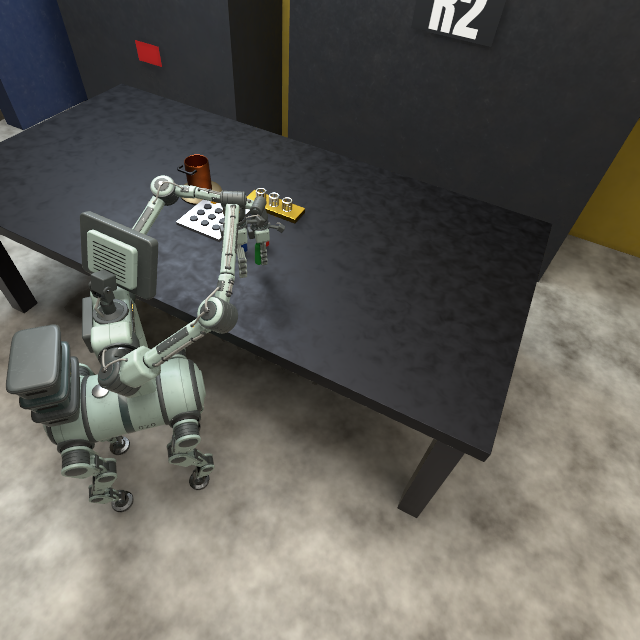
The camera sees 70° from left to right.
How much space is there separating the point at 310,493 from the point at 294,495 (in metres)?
0.076

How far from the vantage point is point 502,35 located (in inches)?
92.26

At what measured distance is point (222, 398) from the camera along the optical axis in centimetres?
243.7

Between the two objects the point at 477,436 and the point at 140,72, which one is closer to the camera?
the point at 477,436

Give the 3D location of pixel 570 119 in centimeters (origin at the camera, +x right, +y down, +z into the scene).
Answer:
(136.0, -108.8, 245.5)

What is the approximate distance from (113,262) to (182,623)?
1446 mm

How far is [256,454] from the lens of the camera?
2247 millimetres

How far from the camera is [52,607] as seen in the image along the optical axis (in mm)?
1784

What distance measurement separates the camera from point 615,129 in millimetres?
2392

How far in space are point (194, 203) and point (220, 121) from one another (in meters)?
0.822

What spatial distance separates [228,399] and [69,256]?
105.0cm

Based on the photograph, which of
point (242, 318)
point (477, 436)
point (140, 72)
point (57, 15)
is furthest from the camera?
point (57, 15)

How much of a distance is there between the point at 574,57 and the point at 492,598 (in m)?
2.577

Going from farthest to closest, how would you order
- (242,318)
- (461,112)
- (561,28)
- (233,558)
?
(461,112) > (561,28) > (233,558) > (242,318)

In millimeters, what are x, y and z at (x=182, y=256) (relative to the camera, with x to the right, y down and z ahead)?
(-573, -265, 1886)

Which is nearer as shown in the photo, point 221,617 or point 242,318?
point 242,318

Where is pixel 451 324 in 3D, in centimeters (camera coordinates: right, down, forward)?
(50.7, 1.7, 174.3)

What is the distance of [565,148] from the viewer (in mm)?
2561

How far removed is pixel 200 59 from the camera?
325.7cm

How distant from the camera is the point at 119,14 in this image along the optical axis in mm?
3315

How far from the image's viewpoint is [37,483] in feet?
6.841

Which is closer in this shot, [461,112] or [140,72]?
[461,112]

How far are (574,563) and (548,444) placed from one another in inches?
22.54
